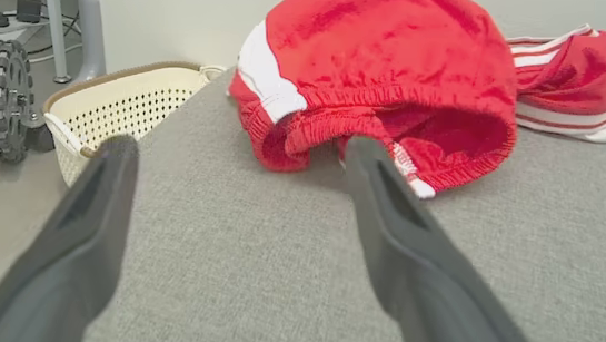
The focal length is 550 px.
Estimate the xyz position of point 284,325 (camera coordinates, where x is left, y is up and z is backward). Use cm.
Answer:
(0.9, -7.1, -25.5)

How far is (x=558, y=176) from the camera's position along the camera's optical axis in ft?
1.18

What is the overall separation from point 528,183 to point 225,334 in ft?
0.70

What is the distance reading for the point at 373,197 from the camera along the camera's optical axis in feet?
0.29

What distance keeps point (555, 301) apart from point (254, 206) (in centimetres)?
16.2

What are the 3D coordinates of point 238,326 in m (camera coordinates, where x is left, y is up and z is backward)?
(0.030, -0.071, -0.254)

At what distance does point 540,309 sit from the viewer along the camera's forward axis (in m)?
0.27

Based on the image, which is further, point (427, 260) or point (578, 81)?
point (578, 81)

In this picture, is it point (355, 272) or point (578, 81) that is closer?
point (355, 272)

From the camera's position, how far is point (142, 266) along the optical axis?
279mm

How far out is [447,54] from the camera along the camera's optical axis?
14.07 inches

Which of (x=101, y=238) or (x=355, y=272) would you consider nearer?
(x=101, y=238)

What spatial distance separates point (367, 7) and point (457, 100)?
0.11m

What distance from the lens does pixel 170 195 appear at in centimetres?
32.7

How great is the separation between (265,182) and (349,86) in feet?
0.27

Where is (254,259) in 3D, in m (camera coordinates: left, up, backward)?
(0.026, -0.046, -0.287)

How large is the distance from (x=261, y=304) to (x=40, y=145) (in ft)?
2.86

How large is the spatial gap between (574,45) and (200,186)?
28.0 centimetres

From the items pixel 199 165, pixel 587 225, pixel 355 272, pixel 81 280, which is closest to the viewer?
pixel 81 280

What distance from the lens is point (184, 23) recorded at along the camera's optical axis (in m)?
0.95

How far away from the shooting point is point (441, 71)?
0.35 meters

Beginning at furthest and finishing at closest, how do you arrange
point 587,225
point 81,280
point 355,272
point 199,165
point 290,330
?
point 199,165, point 587,225, point 355,272, point 290,330, point 81,280

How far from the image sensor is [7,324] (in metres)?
0.07
